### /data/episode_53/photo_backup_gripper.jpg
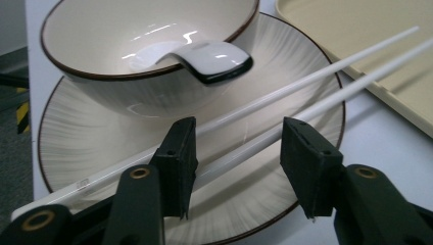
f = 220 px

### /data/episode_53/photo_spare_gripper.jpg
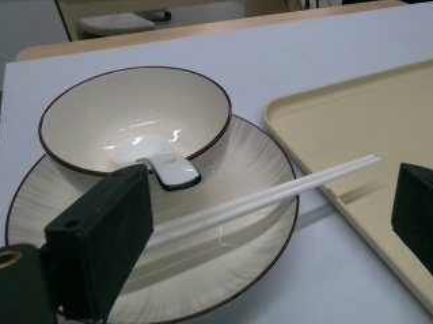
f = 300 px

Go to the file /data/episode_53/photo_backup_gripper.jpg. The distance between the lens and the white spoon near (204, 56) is 68 millimeters.
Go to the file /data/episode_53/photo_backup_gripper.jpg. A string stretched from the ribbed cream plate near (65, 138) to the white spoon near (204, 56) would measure 118 millimeters.
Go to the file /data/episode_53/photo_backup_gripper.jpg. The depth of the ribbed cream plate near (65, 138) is 138 millimeters.
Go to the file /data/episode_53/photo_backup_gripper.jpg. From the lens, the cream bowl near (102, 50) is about 139 millimeters away.
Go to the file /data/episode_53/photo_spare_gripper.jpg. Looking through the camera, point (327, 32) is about 468 millimeters away.
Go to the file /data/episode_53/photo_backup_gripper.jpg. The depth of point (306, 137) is 78 millimeters.
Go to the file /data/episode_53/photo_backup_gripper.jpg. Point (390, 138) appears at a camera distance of 139 millimeters.
